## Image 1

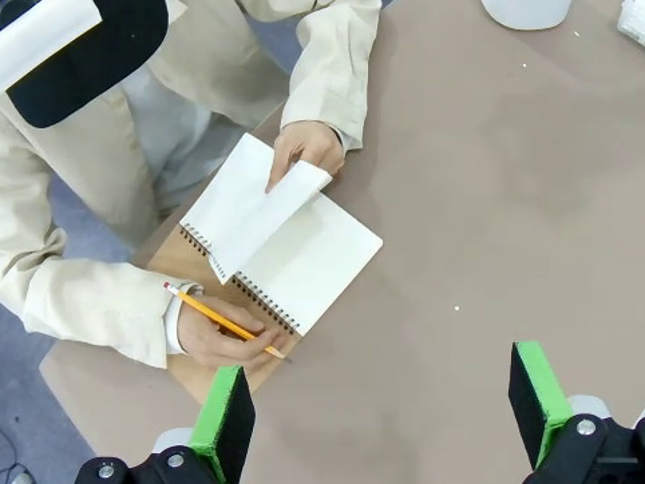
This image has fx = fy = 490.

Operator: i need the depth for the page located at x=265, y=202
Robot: About 50.8 cm
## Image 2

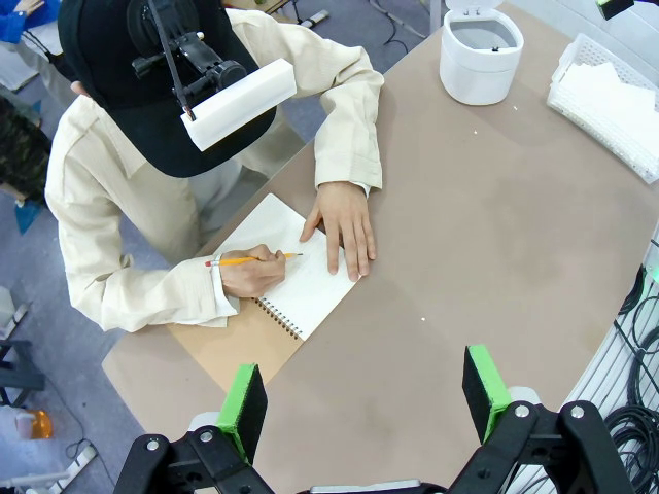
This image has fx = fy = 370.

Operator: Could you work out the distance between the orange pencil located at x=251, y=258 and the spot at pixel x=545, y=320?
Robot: About 44.1 cm
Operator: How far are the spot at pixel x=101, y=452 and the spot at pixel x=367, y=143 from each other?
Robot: About 172.2 cm
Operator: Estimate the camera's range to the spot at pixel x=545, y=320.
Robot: About 48.6 cm
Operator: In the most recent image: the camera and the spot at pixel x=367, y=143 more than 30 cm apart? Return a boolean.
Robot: True
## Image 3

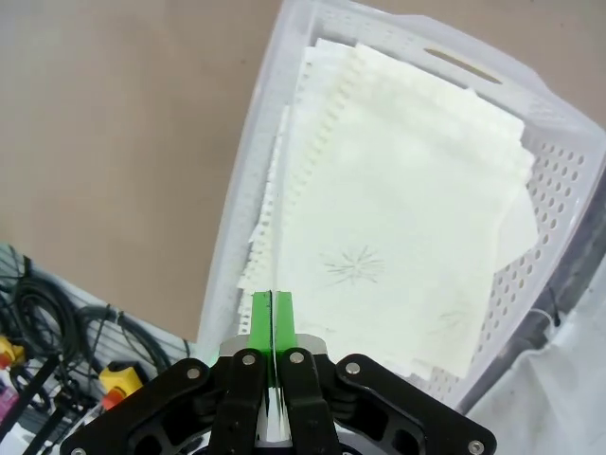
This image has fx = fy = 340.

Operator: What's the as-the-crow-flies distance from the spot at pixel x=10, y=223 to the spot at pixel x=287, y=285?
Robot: About 36.9 cm
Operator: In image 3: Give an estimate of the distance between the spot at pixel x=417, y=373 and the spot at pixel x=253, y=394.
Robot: About 25.8 cm
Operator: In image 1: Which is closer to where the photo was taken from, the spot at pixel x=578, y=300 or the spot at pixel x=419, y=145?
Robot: The spot at pixel x=578, y=300
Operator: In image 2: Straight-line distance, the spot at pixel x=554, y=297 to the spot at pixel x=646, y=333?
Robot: About 33.9 cm
